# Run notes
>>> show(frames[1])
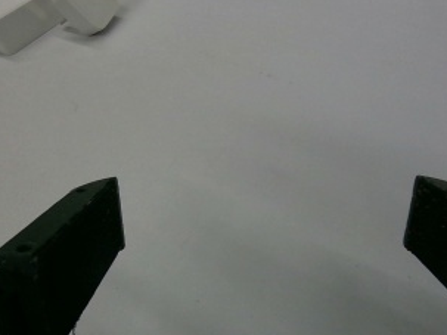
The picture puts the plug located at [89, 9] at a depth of 227 millimetres.
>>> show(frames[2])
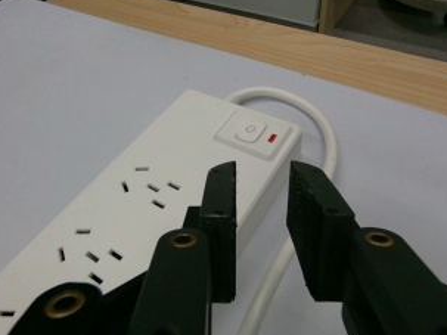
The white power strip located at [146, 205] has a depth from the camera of 165 millimetres.
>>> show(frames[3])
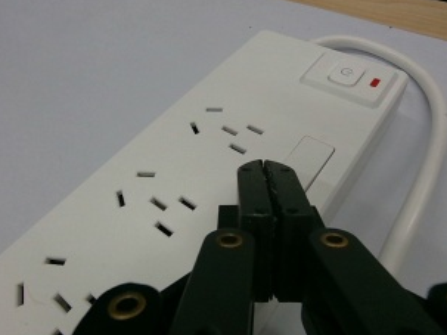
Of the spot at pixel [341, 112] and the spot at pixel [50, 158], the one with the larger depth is the spot at pixel [50, 158].
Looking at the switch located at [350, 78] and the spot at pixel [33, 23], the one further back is the spot at pixel [33, 23].
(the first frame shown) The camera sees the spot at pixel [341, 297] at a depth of 119 millimetres.
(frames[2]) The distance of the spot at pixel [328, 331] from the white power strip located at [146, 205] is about 104 millimetres.
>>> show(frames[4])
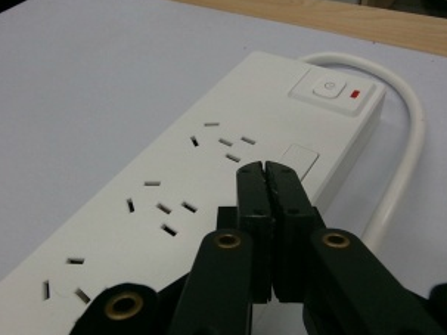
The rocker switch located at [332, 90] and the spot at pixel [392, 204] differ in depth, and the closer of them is the spot at pixel [392, 204].
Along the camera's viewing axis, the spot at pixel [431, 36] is 263 millimetres out.
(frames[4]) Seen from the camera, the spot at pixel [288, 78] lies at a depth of 181 millimetres.
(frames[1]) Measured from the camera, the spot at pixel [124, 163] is 167 millimetres away.
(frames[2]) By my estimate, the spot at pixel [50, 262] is 152 millimetres from the camera.
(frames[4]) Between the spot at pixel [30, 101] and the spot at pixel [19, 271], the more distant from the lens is the spot at pixel [30, 101].
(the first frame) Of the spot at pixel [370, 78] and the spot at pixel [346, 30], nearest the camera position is the spot at pixel [370, 78].
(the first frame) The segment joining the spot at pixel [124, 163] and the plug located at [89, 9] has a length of 132 millimetres.
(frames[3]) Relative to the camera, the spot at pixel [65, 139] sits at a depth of 185 millimetres.
